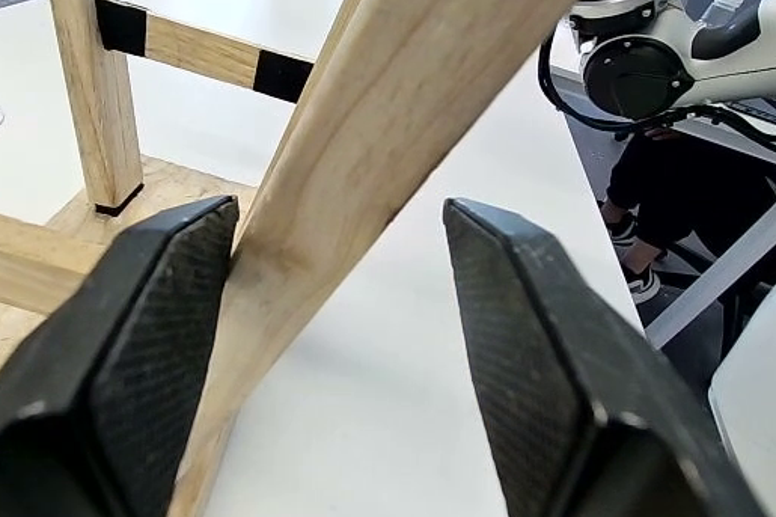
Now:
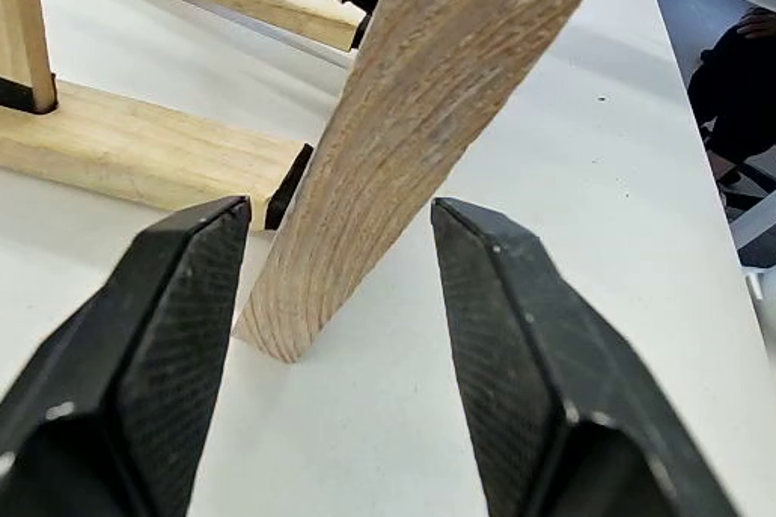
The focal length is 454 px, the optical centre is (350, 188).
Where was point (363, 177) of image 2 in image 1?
moved
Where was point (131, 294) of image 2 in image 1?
on the gripper
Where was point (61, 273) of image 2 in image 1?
out of view
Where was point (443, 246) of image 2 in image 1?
on the gripper
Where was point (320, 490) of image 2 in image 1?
out of view
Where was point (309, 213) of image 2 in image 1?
moved
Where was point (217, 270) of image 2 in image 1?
on the gripper
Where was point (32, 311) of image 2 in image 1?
out of view
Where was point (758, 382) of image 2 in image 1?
out of view
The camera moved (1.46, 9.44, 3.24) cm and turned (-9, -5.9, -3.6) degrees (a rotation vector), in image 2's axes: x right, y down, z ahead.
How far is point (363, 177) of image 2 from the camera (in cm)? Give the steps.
Match in image 1: it moved, so can't triangulate
Depth ≈ 9.2 cm
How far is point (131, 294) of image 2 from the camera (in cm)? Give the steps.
Match in image 1: it moves with the camera, so can't triangulate
Depth ≈ 6.2 cm
